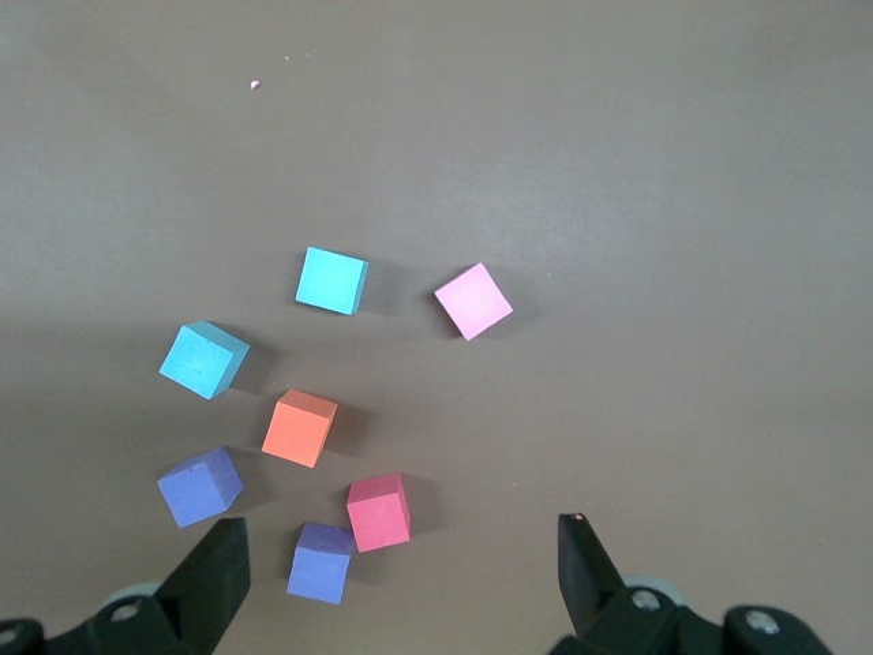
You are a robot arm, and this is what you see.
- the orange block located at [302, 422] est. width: 0.06 meters
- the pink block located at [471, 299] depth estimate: 0.56 meters
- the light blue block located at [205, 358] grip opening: 0.07 meters
